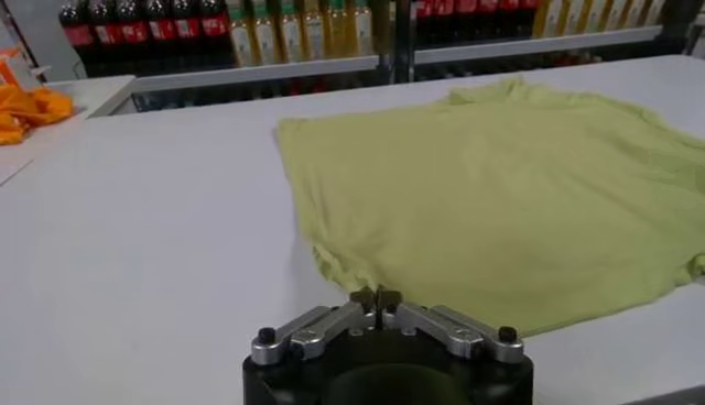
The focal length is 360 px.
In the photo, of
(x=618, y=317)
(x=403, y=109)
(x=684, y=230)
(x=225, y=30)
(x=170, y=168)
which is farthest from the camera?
(x=225, y=30)

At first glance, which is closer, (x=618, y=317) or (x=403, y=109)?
(x=618, y=317)

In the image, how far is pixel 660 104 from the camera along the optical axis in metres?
0.561

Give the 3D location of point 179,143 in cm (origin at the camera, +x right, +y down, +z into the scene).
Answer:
(-25.0, -9.3, 52.1)

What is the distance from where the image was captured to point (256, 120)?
0.574m

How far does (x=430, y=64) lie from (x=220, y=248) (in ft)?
4.011

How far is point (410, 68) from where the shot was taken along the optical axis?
107.2cm

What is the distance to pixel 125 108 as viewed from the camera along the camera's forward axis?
80.1 centimetres

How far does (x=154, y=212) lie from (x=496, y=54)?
1.165 m

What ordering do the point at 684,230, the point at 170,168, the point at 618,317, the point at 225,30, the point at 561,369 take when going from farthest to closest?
the point at 225,30
the point at 170,168
the point at 684,230
the point at 618,317
the point at 561,369

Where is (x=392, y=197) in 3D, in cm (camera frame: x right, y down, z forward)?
(4.2, -1.1, 38.3)

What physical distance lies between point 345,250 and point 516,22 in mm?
1182

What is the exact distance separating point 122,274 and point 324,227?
7.14 inches

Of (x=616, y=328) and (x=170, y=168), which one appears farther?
(x=170, y=168)

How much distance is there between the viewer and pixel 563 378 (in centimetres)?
22.6

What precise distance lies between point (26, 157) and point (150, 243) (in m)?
0.324

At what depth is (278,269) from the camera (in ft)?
1.025

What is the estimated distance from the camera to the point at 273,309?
278 millimetres

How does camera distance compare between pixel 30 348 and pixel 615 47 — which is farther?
pixel 615 47

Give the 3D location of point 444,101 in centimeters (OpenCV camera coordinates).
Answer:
(15.1, -17.4, 59.5)

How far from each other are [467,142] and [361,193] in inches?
7.13

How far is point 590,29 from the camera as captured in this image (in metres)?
1.202

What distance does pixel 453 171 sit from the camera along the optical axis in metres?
0.424
